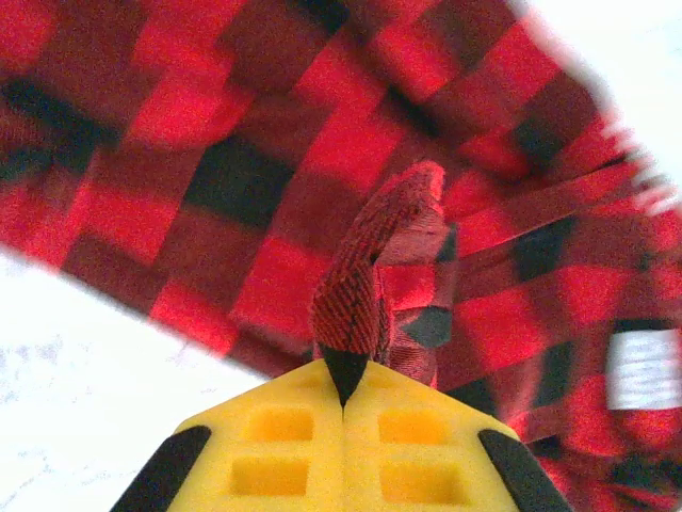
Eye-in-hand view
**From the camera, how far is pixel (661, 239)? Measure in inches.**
About 10.8 in

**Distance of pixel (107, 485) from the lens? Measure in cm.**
About 19.2 cm

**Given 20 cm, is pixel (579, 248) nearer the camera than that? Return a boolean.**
False

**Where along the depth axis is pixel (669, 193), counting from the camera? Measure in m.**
About 0.315 m

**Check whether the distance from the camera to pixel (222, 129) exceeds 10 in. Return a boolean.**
False

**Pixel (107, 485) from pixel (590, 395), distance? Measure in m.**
About 0.271 m

